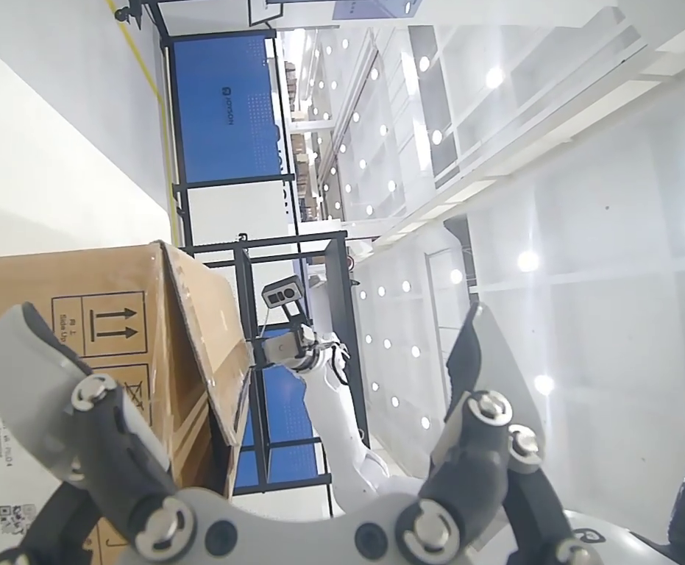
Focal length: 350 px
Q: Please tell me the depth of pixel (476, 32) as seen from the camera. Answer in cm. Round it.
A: 448
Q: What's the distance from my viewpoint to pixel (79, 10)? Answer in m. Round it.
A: 1.51
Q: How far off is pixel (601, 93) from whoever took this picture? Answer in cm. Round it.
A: 393
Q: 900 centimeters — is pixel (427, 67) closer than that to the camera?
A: yes
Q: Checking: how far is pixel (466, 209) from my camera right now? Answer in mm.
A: 5390
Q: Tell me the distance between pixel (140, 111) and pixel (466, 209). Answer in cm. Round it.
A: 444
